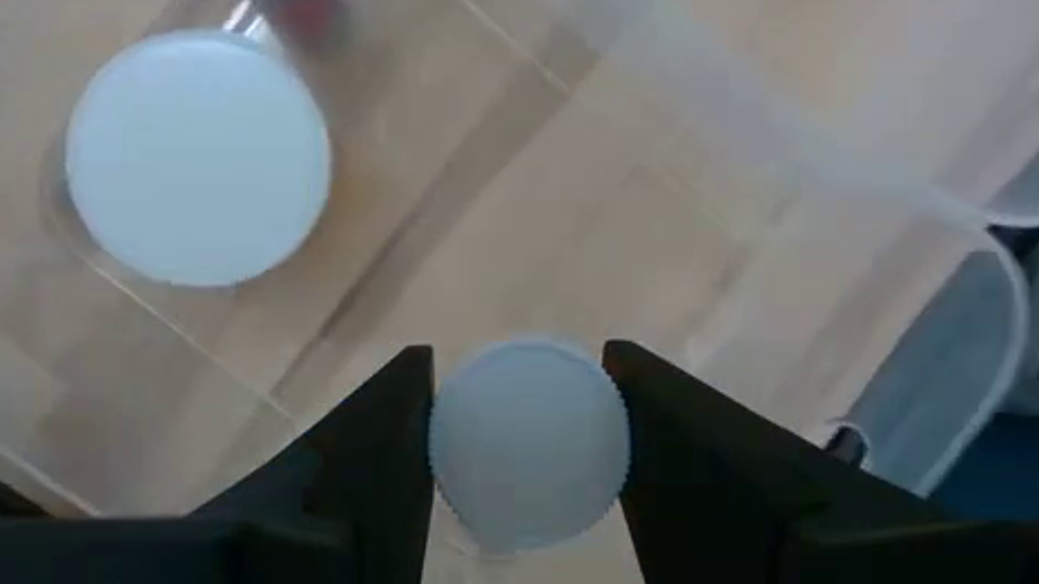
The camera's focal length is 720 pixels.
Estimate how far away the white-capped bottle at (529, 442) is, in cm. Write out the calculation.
True size: about 2.6 cm
Opposite edges: (507, 342), (552, 545)
Size in the image = sqrt((552 - 507)^2 + (545 - 342)^2) = 208 px
Depth = focal length * true size / size in the image = 720 * 2.6 / 208 = 9.0 cm
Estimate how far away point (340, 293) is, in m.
0.202
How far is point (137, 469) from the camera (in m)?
0.200
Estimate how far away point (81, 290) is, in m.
0.196
